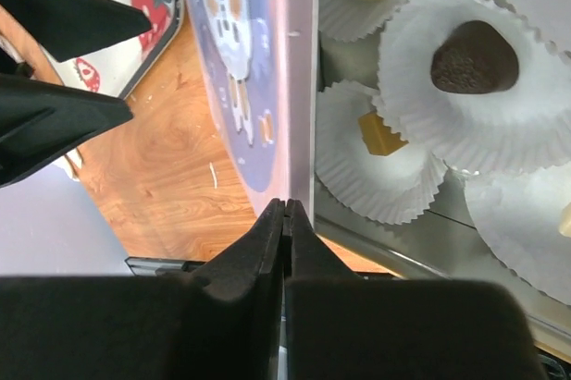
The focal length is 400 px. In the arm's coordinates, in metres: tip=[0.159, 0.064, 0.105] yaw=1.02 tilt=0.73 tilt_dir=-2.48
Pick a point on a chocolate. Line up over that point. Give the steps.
Chocolate: pixel (474, 60)
Spot straight below the gripper: (384, 131)
Gap right in the picture ≈ 0.030 m
Gap up in the picture ≈ 0.042 m
Picture right, in the arm's axes = (cos(yaw), sin(yaw)) = (cos(1.02), sin(1.02)) = (0.523, 0.852)
Picture up, in the arm's axes = (-sin(yaw), cos(yaw)) = (-0.852, 0.523)
Move = gap right * picture right + gap up * picture up = 0.030 * (0.523, 0.852) + 0.042 * (-0.852, 0.523) = (-0.020, 0.048) m
Goal = tip + move = (0.159, 0.064) + (-0.020, 0.048) = (0.139, 0.112) m
Distance to move = sqrt((-0.020)^2 + 0.048^2) = 0.052 m
Lined up before moving (within 0.02 m)? 0.052 >= 0.02, so no
